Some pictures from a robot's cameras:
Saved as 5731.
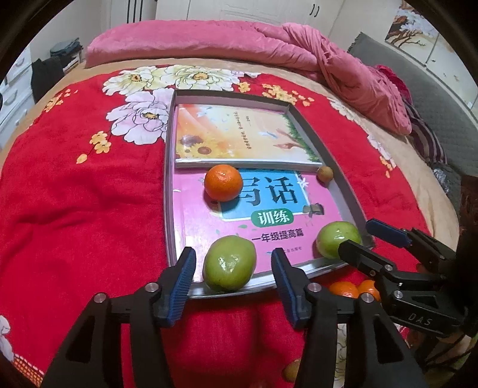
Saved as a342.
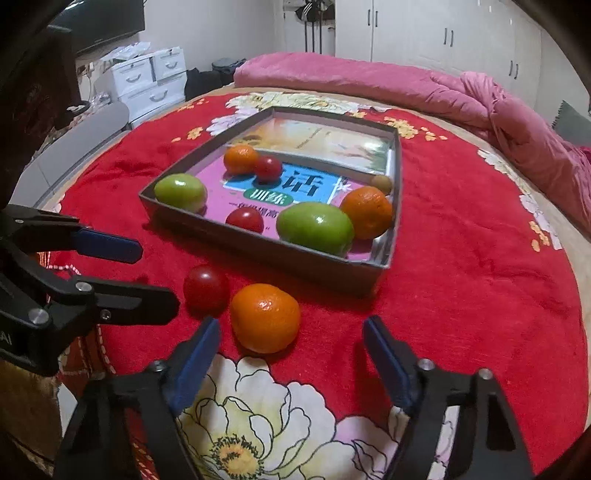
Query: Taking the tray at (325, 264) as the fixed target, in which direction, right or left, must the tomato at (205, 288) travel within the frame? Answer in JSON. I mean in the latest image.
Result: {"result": "right"}
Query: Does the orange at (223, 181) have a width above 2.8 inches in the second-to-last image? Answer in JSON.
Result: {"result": false}
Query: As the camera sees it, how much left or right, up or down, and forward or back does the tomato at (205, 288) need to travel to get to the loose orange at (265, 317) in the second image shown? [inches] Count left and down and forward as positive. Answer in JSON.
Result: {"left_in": -1.7, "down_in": 0.5, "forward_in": -0.9}
